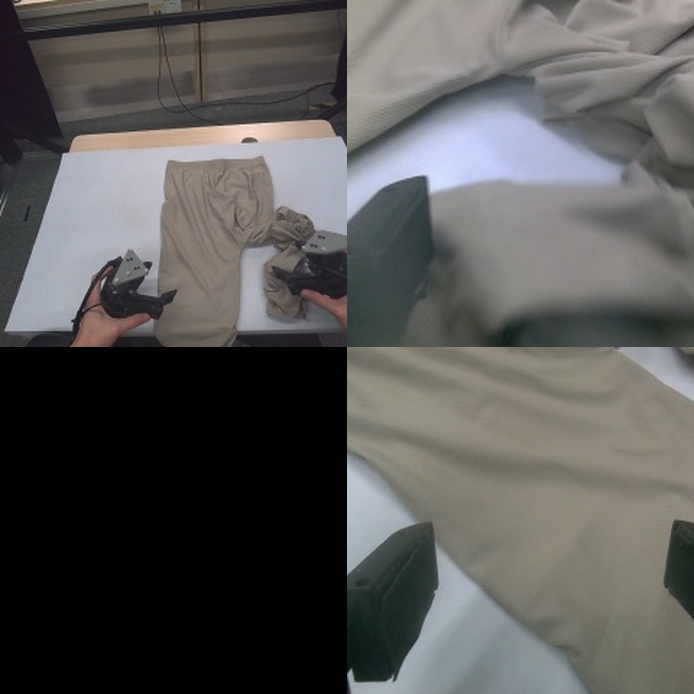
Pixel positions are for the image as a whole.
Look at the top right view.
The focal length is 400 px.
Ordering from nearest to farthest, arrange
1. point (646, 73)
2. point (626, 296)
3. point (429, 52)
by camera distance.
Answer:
1. point (626, 296)
2. point (646, 73)
3. point (429, 52)

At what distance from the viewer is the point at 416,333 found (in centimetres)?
10.7

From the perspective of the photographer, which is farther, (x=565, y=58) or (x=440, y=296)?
(x=565, y=58)

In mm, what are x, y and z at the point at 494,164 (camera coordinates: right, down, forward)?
(-10, -4, 166)

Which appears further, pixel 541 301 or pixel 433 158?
pixel 433 158

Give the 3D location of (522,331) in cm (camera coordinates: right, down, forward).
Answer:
(0.1, 4.3, 10.8)

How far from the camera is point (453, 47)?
20.3 cm

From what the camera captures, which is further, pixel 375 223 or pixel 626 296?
pixel 626 296

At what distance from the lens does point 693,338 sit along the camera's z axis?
4.44 inches

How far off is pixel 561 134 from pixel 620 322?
0.291 feet

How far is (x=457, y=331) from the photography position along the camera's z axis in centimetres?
10.9

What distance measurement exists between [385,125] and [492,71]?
0.180 ft

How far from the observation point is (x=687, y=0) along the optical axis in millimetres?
220

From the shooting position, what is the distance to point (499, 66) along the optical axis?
19.1 cm

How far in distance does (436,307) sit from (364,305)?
0.169 ft

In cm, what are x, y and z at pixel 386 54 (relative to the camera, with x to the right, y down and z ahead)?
(-6.5, -5.8, 19.9)

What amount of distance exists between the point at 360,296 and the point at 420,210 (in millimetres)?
26

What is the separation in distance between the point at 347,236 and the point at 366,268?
1.0cm

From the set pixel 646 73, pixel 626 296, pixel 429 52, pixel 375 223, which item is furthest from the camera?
pixel 429 52

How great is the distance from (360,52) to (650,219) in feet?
0.528

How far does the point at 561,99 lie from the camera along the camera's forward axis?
17.6 cm

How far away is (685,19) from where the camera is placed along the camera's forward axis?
0.204 m

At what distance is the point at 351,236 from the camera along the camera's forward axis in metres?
0.071
